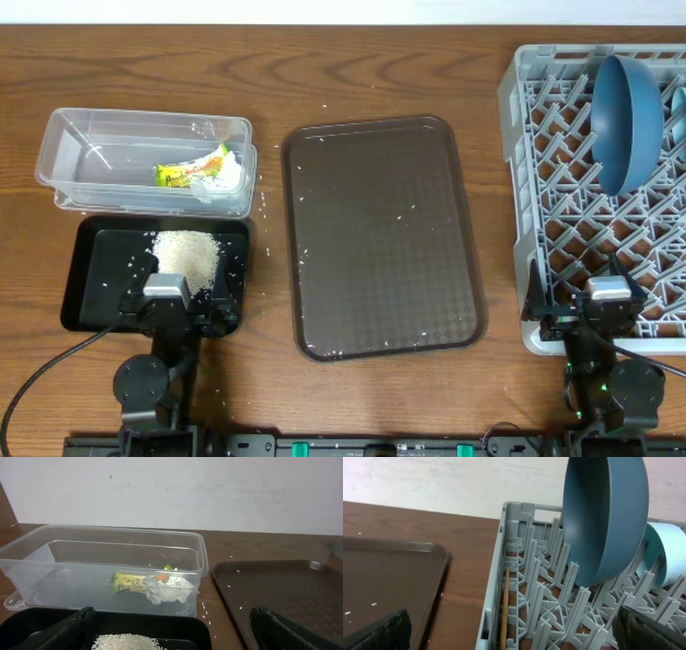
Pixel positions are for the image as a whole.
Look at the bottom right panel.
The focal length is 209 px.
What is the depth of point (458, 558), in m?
0.431
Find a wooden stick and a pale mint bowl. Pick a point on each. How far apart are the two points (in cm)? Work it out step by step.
Wooden stick: at (505, 608), depth: about 29.7 cm
Pale mint bowl: at (668, 556), depth: about 31.3 cm
Offset across the image: about 25.8 cm
Depth offset = 31.3 - 29.7 = 1.6 cm
Straight-line distance = sqrt(offset across the image^2 + depth offset^2) = sqrt(25.8^2 + 1.6^2) = 25.8 cm
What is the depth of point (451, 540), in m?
0.490
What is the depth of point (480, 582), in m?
0.377
